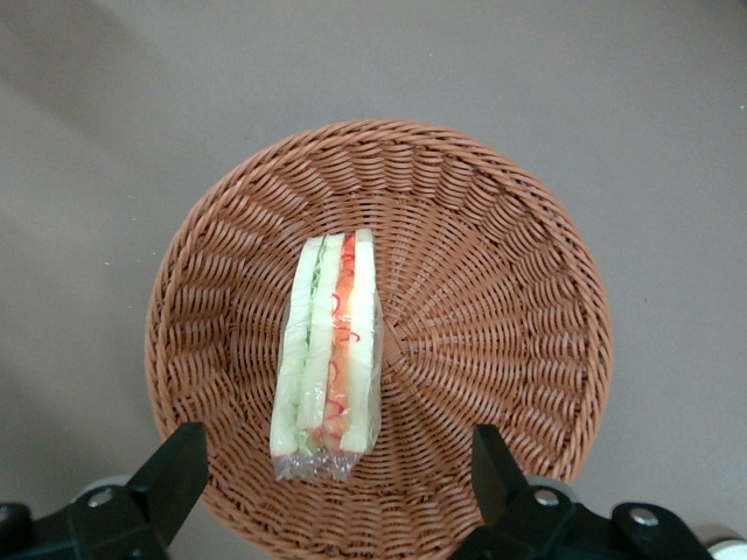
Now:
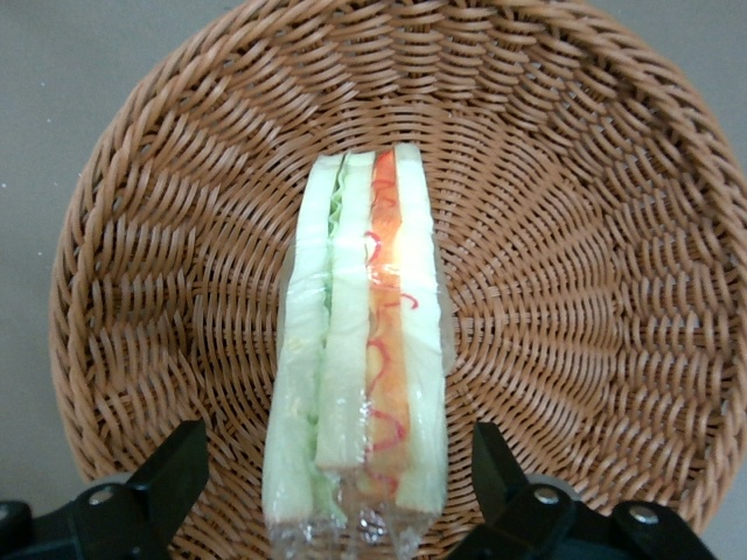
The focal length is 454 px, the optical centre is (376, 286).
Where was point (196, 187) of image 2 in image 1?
[230, 261]
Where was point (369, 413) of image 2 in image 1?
[326, 400]
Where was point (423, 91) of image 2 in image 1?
[378, 188]
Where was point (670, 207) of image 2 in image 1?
[544, 261]
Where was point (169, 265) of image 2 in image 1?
[214, 313]
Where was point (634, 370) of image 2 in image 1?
[536, 373]
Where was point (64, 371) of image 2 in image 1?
[154, 383]
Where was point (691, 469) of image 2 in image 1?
[564, 440]
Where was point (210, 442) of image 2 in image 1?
[244, 430]
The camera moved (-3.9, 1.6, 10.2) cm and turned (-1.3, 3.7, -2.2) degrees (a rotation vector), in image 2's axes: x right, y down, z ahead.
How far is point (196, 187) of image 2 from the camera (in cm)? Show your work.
Match in image 1: (230, 261)
Lens distortion: small
With the camera's turn undone = (230, 261) rotated by (1.3, -3.7, 2.2) degrees = (198, 244)
Disparity in y = 244 − 187 = 57 px
Pixels from centre = 244 − 286 = -42 px
Depth = (focal length × move down − pixels from centre × move ahead) / disparity = (454 × 1.6 − (-42) × 10.2) / 57 = (726.4 − (-428.4)) / 57 = 1154.8 / 57 = 20.3 cm
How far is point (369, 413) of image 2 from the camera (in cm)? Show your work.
Match in image 1: (326, 400)
Lens distortion: small
With the camera's turn undone = (326, 400) rotated by (1.3, -3.7, 2.2) degrees = (292, 388)
Disparity in x = 292 − 369 = -77 px
Pixels from centre = 292 − 376 = -84 px
Depth = (focal length × move right − pixels from centre × move ahead) / disparity = (454 × (-3.9) − (-84) × 10.2) / (-77) = (-1770.6 − (-856.8)) / (-77) = -913.8 / (-77) = 11.9 cm
